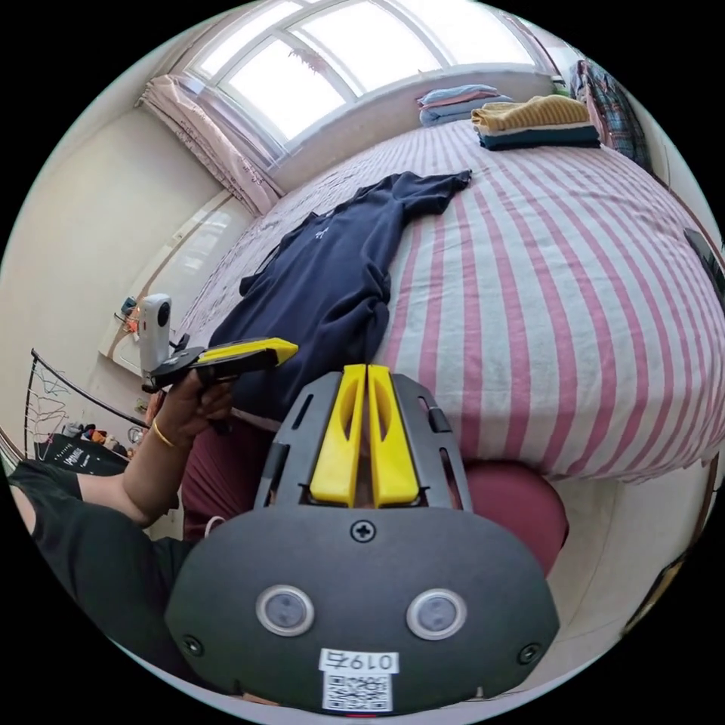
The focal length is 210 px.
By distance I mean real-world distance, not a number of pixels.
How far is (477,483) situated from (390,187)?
57.4 cm

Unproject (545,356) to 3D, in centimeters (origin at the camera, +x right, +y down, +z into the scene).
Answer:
(13.2, -0.8, 12.1)

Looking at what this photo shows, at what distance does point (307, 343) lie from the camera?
269 millimetres

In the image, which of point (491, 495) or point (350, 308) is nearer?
point (491, 495)

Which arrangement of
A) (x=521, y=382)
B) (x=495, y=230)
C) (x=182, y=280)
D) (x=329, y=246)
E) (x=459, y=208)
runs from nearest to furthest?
(x=521, y=382), (x=495, y=230), (x=459, y=208), (x=329, y=246), (x=182, y=280)

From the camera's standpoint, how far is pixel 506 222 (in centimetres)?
19.3

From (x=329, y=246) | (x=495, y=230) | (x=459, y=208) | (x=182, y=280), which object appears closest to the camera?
(x=495, y=230)

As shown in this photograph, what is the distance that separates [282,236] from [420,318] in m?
0.874

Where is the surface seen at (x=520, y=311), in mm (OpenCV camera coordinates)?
(129, -46, 144)

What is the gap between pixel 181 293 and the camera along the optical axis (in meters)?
1.225

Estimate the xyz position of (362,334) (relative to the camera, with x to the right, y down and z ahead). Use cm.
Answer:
(-0.2, -3.5, 21.8)

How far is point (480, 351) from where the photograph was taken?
15.2 cm

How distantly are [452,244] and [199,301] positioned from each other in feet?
5.548

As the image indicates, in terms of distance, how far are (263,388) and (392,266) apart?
0.245 m

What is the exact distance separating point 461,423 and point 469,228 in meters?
0.245

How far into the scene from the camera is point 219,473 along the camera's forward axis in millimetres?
369

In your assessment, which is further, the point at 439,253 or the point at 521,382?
the point at 439,253

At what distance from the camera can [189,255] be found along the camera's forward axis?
125.1 cm

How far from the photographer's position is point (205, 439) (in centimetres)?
39.4

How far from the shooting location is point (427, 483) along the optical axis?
6.1 cm

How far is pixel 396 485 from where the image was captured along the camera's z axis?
0.200 ft

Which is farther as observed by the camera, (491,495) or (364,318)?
(364,318)

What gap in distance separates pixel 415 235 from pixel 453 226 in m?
0.060
